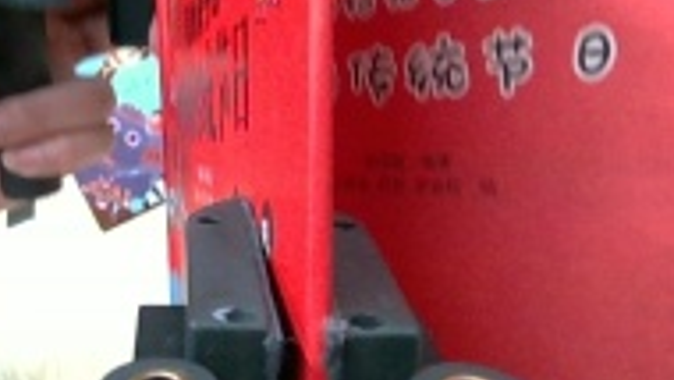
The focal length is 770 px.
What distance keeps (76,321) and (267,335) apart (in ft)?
1.25

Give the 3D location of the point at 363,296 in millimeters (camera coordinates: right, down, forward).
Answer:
(2, 11, 83)

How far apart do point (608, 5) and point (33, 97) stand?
17.8 centimetres

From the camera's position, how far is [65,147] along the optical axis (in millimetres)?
268

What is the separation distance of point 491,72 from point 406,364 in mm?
138

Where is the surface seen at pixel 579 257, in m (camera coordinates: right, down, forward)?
(0.058, 0.017, 0.202)

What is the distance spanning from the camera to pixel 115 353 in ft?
1.29

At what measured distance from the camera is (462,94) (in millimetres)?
204

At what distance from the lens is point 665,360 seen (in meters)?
0.20

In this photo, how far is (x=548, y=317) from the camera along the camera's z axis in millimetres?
201

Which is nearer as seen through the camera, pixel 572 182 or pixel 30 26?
pixel 572 182

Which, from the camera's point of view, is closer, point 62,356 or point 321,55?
point 321,55

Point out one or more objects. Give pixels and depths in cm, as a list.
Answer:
- red cover [650, 136]: 19.9 cm

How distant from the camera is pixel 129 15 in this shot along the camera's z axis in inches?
10.29

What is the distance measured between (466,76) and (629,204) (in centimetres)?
4.9

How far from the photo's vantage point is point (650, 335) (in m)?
0.20

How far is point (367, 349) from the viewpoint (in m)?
0.07

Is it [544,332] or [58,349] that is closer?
[544,332]
